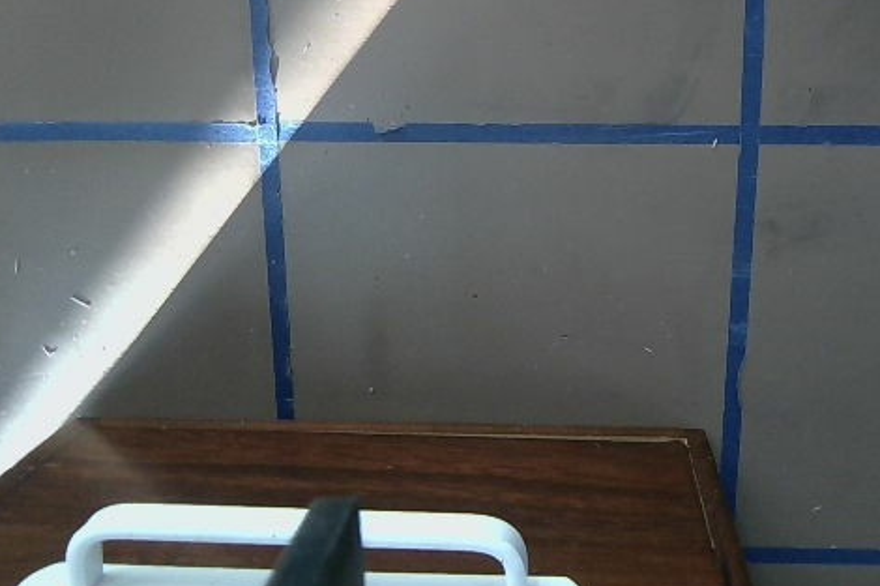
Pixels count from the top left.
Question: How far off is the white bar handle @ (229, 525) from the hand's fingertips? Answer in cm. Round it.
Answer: It measures 20 cm.

